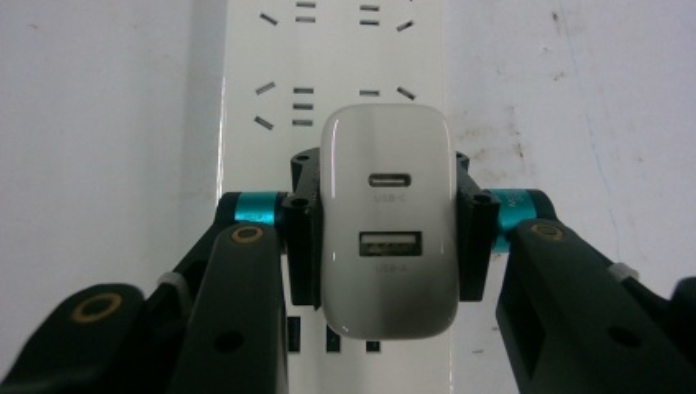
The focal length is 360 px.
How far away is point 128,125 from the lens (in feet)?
0.516

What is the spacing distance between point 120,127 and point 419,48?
0.436 ft

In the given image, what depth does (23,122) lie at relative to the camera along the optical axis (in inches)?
6.08

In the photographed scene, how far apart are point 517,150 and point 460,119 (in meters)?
0.031

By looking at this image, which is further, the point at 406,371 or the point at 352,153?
the point at 406,371

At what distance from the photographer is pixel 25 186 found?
151mm

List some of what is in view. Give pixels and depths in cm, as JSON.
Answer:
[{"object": "power strip", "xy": [337, 50], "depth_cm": 13.8}, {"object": "USB charger", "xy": [388, 222], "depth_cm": 8.8}]

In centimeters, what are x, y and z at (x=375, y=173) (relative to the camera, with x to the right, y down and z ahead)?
(0.7, -0.6, 9.0)

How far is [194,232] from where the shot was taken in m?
0.153

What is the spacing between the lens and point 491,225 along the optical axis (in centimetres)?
8.3

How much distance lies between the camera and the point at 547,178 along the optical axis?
168 mm

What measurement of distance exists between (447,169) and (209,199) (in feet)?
0.353

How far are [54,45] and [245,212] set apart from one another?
0.147 metres

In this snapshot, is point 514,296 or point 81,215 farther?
point 81,215

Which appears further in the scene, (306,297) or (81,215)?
(81,215)

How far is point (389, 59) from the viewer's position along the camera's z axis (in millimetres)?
139

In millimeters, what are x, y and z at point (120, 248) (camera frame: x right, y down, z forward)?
(-96, 22, 150)

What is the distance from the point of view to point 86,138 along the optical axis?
0.155 m
